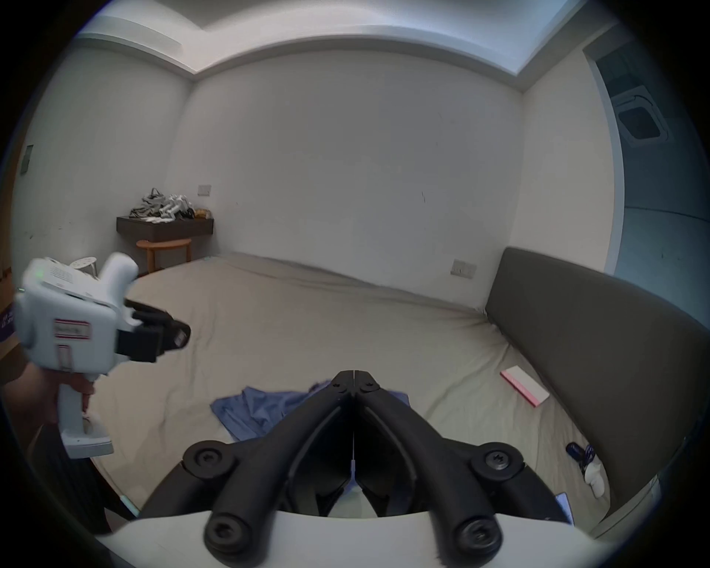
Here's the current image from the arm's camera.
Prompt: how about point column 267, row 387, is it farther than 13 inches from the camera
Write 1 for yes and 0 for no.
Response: 1

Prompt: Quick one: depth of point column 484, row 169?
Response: Its depth is about 43.1 inches.

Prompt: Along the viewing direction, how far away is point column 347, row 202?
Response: 51.3 inches or so.

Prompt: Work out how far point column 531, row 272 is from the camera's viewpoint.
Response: Its depth is about 33.8 inches.

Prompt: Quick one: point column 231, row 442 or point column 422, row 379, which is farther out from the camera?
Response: Point column 422, row 379, I'd say.

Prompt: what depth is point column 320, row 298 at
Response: Its depth is about 39.7 inches.

